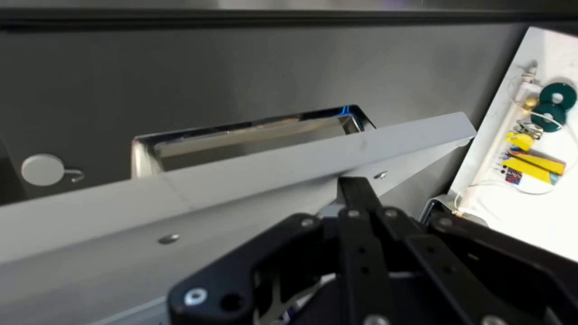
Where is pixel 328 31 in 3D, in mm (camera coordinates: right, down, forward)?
(45, -160, 403)

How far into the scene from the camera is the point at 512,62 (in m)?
0.657

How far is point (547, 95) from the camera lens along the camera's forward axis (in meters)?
0.609

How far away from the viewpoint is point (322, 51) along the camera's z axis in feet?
1.366

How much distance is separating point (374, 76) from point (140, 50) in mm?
322

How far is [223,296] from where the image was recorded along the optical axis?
3.39 inches

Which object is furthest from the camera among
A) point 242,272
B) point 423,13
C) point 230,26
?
point 423,13

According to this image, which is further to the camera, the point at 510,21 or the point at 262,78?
the point at 510,21

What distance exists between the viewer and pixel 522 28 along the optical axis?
2.026 ft

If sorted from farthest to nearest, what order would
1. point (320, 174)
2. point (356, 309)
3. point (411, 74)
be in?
point (411, 74), point (320, 174), point (356, 309)

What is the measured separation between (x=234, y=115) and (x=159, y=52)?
114 mm

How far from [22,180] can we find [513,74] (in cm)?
80.0

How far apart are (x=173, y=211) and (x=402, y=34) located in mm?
447

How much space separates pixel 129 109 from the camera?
0.330m

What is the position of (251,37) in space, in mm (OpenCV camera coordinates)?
(-43, -136, 358)

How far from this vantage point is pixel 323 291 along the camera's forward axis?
90 millimetres

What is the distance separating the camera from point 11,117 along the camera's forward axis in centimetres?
28.1

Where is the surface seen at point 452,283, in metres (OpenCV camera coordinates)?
(0.040, 0.030, 0.083)

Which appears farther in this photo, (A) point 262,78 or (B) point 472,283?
(A) point 262,78

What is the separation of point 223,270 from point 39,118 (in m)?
0.291

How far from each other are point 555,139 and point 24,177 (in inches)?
31.72

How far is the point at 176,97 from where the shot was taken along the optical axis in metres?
0.349

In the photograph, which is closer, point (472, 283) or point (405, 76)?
point (472, 283)
